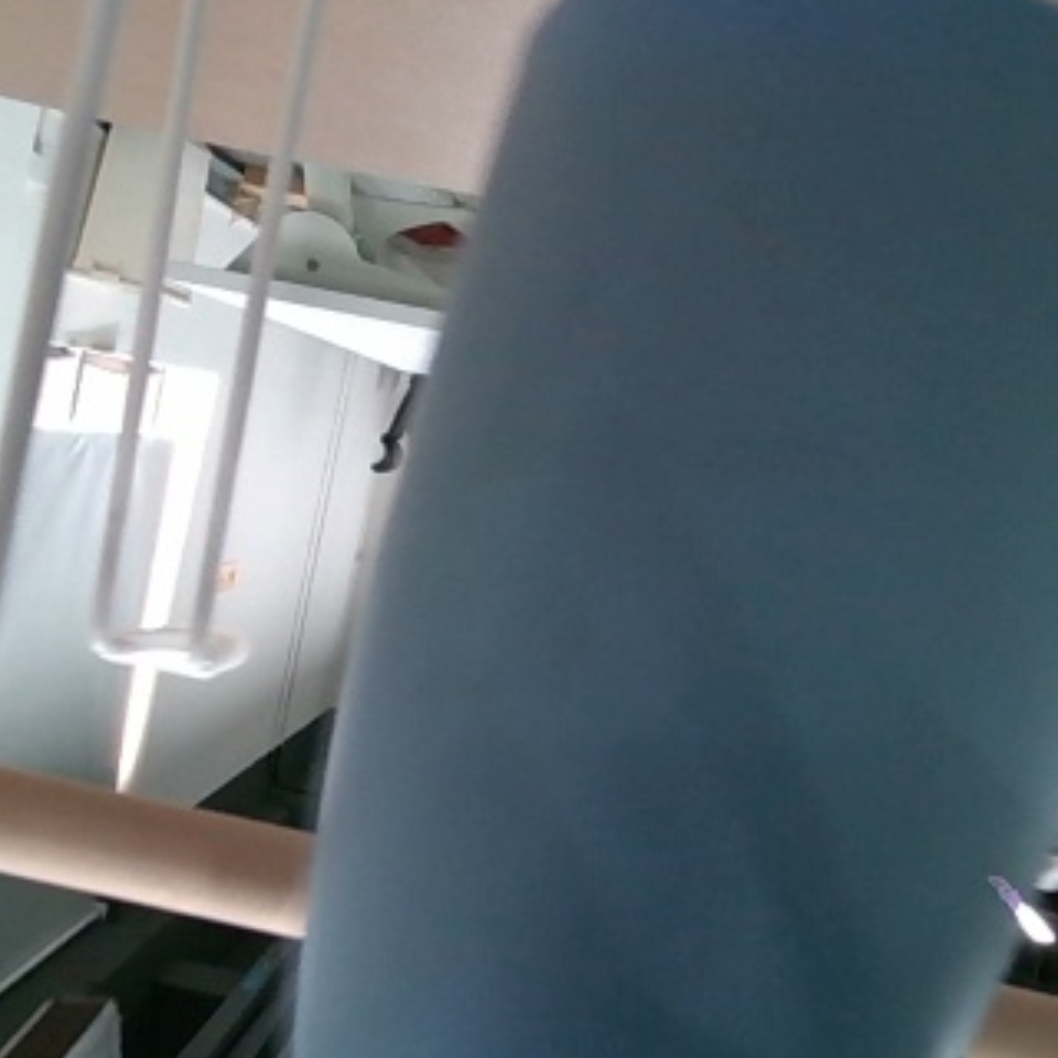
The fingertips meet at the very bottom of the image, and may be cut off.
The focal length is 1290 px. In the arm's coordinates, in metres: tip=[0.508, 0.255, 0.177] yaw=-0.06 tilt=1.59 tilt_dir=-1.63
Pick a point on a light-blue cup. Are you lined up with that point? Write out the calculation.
Light-blue cup: pixel (854, 269)
Where the gripper would land, going straight down: above the picture
Gap right in the picture ≈ 0.011 m
Gap up in the picture ≈ 0.061 m (as if seen from straight overhead; perspective puts the point's pixel below the landing spot)
Picture right, in the arm's axes = (cos(yaw), sin(yaw)) = (cos(-0.06), sin(-0.06)) = (0.998, -0.060)
Picture up, in the arm's axes = (-sin(yaw), cos(yaw)) = (0.060, 0.998)
Move = gap right × picture right + gap up × picture up = 0.011 × (0.998, -0.060) + 0.061 × (0.060, 0.998) = (0.015, 0.060) m
Goal = tip + move = (0.508, 0.255) + (0.015, 0.060) = (0.523, 0.315) m
Distance to move = √(0.015² + 0.060²) = 0.062 m
Lined up (within 0.02 m)? 0.062 ≥ 0.02, so no
